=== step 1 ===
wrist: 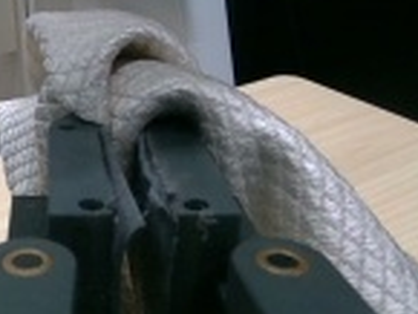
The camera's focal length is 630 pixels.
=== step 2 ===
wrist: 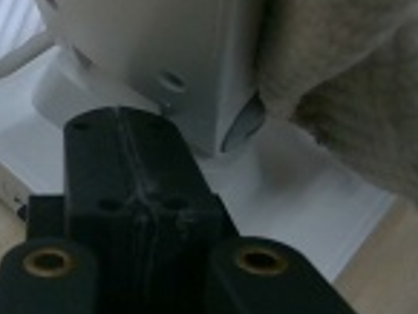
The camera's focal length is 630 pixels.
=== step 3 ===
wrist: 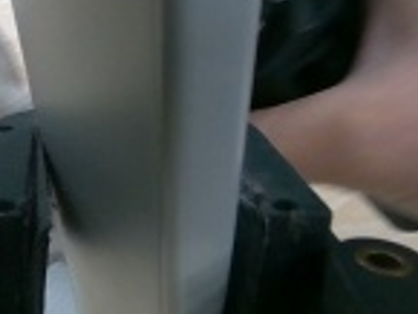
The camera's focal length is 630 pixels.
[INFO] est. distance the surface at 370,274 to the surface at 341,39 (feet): 0.3
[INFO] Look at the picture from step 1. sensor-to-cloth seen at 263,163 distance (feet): 0.3
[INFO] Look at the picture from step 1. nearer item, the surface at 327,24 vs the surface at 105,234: surface at 105,234
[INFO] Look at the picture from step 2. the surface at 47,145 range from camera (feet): 0.4
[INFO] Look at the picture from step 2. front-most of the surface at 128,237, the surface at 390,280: surface at 128,237
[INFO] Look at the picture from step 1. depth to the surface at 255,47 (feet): 5.6
